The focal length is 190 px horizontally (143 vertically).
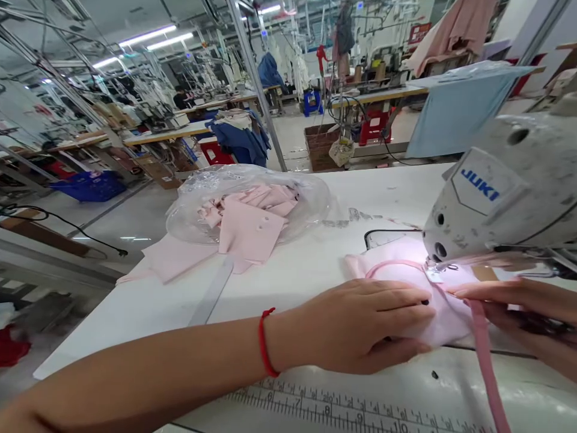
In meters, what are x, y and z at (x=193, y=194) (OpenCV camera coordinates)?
(-0.177, -0.054, 0.349)

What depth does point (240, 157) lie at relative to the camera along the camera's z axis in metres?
1.690

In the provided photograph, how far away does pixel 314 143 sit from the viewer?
165.4 cm

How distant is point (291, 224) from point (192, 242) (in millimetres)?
187

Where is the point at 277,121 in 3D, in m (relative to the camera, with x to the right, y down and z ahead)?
(-0.214, -2.471, 3.696)

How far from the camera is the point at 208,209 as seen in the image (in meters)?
0.335

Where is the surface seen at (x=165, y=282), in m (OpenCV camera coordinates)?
(-0.190, 0.135, 0.288)

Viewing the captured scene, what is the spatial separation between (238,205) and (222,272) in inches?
5.70

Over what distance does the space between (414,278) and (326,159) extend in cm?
178.2

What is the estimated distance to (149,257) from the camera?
335mm

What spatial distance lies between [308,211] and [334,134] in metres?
1.573

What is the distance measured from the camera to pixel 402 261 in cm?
25.2

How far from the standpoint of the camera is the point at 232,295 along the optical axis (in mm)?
256

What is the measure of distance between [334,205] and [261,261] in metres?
0.194

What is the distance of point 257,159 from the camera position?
64.26 inches

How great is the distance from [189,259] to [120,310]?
0.120m

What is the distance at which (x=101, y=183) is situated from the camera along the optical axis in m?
2.695

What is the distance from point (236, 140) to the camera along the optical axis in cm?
147.0
